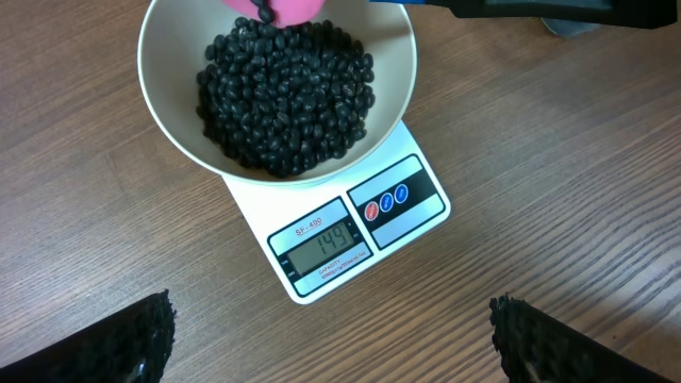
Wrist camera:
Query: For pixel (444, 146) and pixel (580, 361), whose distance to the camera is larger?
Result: pixel (444, 146)
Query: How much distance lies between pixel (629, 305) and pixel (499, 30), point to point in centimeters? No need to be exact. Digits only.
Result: 28
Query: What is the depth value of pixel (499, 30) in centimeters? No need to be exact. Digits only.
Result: 34
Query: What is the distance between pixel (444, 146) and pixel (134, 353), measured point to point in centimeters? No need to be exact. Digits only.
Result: 29
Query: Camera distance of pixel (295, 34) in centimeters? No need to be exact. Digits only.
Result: 27
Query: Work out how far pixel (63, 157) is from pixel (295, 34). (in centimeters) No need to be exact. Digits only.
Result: 22
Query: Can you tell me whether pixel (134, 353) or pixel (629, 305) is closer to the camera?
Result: pixel (134, 353)
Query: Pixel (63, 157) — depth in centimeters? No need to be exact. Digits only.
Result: 29
